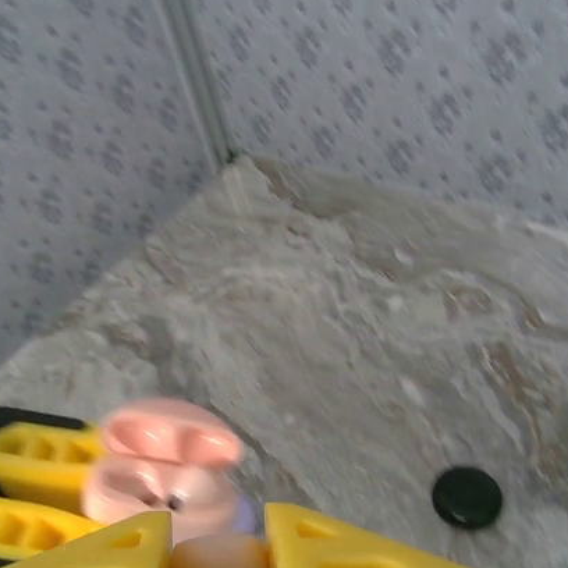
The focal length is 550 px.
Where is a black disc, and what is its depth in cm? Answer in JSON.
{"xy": [468, 496], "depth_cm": 39.9}
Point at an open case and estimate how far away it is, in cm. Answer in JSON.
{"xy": [162, 474], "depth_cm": 17.6}
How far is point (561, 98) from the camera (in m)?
0.50
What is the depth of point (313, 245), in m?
0.66
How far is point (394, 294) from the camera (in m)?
0.57
